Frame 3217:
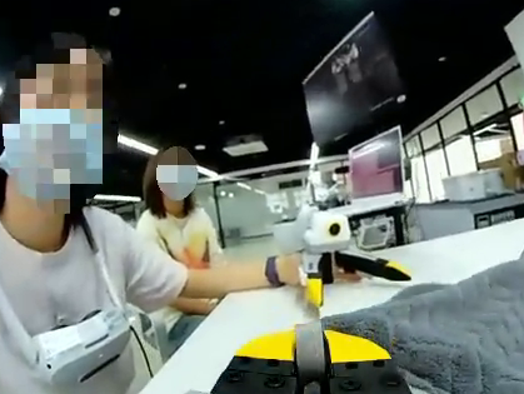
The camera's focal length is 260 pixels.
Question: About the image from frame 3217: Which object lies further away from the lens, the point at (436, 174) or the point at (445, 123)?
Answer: the point at (436, 174)

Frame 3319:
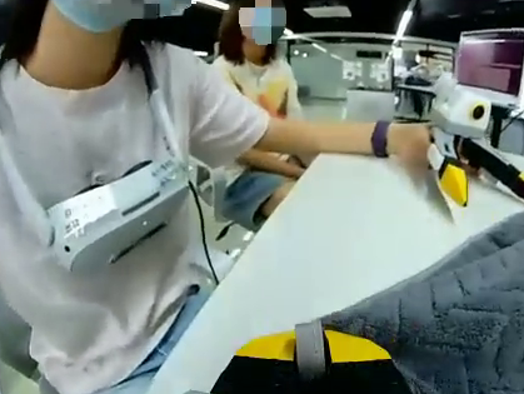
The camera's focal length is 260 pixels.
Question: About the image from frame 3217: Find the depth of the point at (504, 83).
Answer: approx. 2.29 m

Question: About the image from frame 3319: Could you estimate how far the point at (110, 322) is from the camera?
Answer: approx. 0.23 m

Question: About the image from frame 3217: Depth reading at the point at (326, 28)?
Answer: approx. 2.29 m

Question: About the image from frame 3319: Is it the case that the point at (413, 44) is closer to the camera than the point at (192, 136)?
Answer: no

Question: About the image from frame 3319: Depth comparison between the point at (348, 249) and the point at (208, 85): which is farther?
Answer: the point at (208, 85)

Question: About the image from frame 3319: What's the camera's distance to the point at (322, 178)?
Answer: approx. 0.34 m

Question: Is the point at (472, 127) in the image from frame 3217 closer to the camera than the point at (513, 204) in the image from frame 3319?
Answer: no

